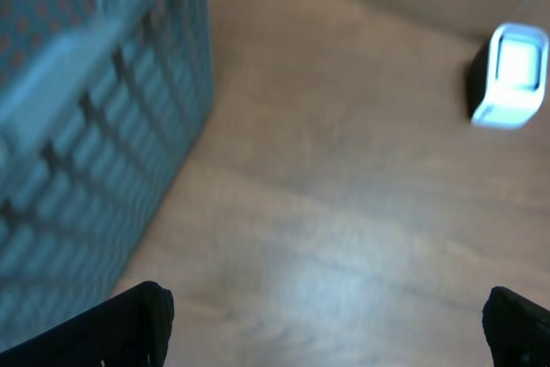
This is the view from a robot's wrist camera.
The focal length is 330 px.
[request] How much should the claw move across and up or down to aim at the grey basket at pixel column 105, row 102?
[reply] Left by 14.4 cm, up by 2.6 cm.
[request] What is the depth gap between the gripper fingertips and the grey basket at pixel column 105, row 102, along the approach direction only?
[reply] 14.6 cm.
